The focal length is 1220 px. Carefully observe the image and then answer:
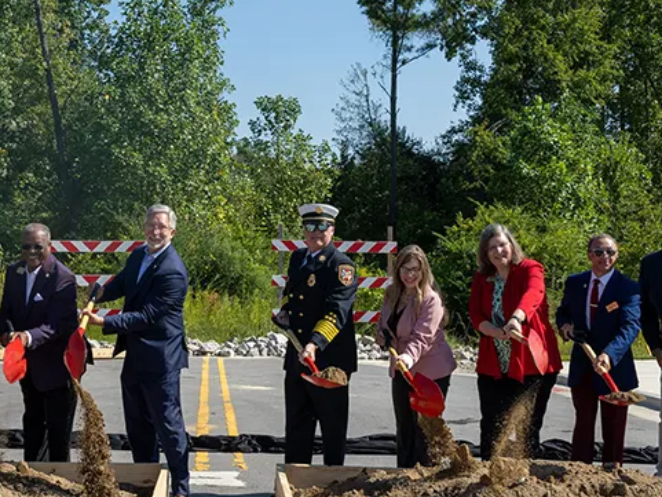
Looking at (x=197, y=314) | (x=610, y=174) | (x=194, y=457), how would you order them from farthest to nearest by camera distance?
(x=610, y=174), (x=197, y=314), (x=194, y=457)

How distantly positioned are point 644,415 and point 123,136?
29.9m

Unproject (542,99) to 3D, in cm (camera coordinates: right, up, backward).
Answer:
(809, 573, -4765)

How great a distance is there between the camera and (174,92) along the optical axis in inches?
1681

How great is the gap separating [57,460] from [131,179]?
34.2 m

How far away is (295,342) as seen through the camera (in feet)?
25.7

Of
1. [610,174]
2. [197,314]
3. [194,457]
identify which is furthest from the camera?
[610,174]

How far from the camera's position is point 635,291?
8609mm

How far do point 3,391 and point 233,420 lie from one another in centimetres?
379

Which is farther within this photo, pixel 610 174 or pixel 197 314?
pixel 610 174

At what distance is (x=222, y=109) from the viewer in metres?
44.9

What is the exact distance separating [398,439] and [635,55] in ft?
150

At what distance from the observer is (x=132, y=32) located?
43436mm

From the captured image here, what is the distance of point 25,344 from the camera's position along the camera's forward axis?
753 cm

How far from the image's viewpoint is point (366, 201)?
51.4 metres

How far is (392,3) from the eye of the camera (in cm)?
4964

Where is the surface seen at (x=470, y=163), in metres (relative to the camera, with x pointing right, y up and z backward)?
(5.44, 3.38, -48.76)

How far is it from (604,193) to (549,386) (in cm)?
3179

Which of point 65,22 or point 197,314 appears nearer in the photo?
point 197,314

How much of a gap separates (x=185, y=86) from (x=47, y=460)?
3519cm

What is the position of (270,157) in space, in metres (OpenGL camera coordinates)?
(-2.63, 3.94, -52.71)

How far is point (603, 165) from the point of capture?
4179 cm

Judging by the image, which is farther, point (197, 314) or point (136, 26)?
point (136, 26)
